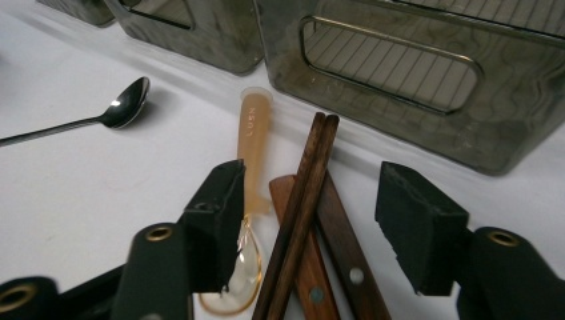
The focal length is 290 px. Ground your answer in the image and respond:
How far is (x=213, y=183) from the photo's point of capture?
0.083 meters

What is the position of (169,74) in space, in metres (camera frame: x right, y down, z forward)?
(-0.089, -0.069, 0.230)

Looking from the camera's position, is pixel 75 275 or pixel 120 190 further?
pixel 120 190

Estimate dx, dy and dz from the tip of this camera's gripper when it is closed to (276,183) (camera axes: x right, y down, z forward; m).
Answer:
(-0.012, 0.006, 0.041)

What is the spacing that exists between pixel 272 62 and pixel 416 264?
14.1cm

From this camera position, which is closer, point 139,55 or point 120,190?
point 120,190

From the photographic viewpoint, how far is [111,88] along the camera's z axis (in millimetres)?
232

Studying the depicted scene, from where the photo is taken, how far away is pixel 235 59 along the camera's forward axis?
20.3 centimetres

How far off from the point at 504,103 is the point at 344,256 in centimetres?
9.0

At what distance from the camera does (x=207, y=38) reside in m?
0.200

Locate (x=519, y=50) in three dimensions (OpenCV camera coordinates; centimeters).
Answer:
(8.0, -3.7, 9.7)

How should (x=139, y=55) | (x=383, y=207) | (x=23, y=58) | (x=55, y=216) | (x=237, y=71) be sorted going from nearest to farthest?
(x=383, y=207) < (x=55, y=216) < (x=237, y=71) < (x=139, y=55) < (x=23, y=58)

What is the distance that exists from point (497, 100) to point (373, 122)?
0.061m

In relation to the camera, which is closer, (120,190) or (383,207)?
(383,207)

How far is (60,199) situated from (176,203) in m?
0.080

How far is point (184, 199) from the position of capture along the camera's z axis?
0.543ft

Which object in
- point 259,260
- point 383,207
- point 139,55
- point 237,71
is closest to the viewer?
point 383,207

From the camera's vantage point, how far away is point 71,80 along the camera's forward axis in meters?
0.247

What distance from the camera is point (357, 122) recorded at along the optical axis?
178 millimetres

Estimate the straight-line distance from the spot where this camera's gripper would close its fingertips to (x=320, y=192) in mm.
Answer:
34

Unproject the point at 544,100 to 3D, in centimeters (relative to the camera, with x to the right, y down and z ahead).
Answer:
(9.5, -2.2, 10.4)

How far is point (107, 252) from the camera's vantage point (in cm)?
15.5

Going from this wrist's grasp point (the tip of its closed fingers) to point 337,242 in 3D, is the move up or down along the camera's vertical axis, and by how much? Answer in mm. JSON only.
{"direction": "down", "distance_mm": 31}

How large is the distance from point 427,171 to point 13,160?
0.273m

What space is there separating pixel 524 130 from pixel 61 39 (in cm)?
37.8

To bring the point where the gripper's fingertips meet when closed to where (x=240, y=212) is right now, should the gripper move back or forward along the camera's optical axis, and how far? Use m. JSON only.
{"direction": "back", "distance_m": 0.022}

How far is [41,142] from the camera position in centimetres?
21.1
